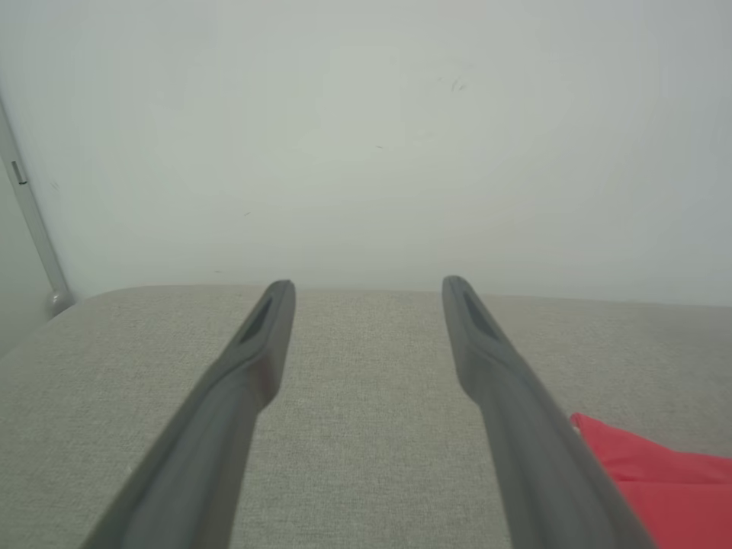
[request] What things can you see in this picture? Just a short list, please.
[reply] Gripper fingers, fabric-like surface, red item, pale wall
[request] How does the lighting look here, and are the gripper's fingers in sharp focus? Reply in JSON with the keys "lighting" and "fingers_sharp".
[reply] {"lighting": "soft and even", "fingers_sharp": false}
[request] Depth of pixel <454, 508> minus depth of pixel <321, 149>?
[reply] -0.325 m
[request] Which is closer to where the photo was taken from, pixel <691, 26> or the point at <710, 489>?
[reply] The point at <710, 489>
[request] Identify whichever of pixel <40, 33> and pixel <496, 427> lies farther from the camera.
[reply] Pixel <40, 33>
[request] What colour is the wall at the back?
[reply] The wall is a pale, greyish white.
